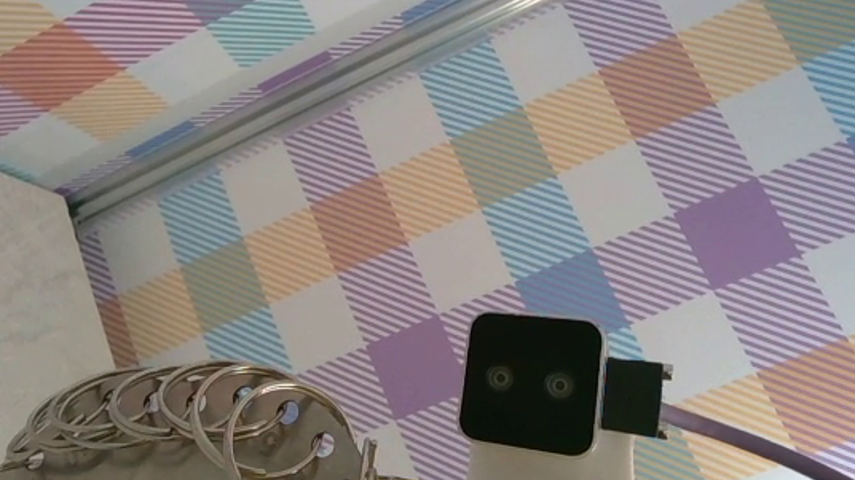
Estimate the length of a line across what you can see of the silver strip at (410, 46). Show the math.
Real span ≈ 4.5 cm
Edges: (402, 28), (420, 66)
Apparent span = sqrt((420 - 402)^2 + (66 - 28)^2) = 42 px
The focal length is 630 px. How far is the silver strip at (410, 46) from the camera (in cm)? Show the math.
Depth = focal length * real span / apparent span = 630 * 4.5 / 42 = 67.5 cm
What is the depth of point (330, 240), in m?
0.723
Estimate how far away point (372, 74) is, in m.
0.712
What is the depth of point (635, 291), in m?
0.646
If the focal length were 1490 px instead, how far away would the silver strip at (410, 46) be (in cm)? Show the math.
Depth = focal length * real span / apparent span = 1490 * 4.5 / 42 = 159.6 cm
